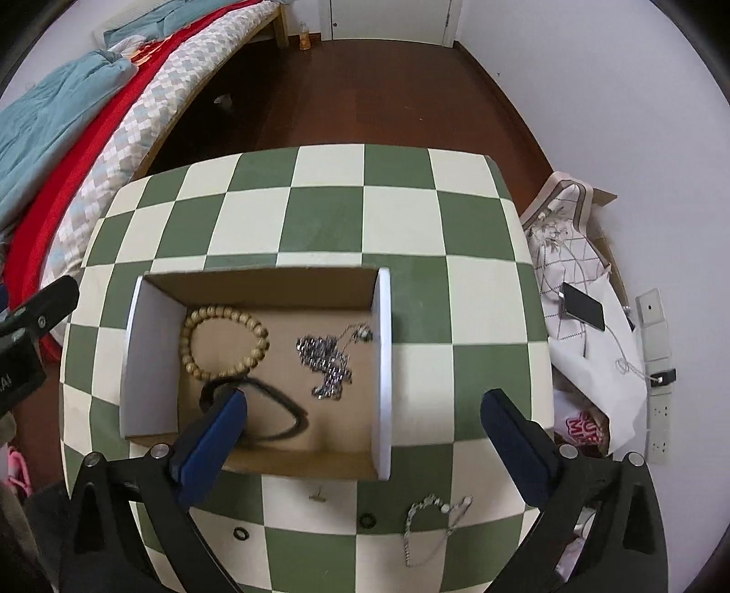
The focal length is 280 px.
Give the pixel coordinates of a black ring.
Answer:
(240, 533)

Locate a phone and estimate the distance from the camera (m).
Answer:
[585,312], 0.478 m

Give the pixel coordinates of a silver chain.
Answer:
(325, 365)

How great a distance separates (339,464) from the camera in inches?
6.16

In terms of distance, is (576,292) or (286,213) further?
(576,292)

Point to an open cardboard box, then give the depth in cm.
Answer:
[384,365], 14.5 cm

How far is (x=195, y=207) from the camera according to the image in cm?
25.9

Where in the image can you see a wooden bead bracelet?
(224, 342)

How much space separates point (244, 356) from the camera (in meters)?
0.212

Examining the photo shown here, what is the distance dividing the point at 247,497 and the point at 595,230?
907 millimetres

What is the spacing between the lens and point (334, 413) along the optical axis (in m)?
0.201

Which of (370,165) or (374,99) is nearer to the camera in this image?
(370,165)

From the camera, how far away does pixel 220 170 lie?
0.904 ft

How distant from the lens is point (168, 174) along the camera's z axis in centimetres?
27.9

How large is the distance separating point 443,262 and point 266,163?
0.222 meters

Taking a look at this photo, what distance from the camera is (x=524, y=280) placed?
23.9cm

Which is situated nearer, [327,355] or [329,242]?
[327,355]

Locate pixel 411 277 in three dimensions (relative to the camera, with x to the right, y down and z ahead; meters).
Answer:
(0.041, -0.027, 0.236)

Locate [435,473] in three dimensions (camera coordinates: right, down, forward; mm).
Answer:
(56, 128, 188)

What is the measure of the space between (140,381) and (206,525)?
0.142 metres

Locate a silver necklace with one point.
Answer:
[432,521]

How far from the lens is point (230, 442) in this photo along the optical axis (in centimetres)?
8.5

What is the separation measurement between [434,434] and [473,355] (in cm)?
7.1
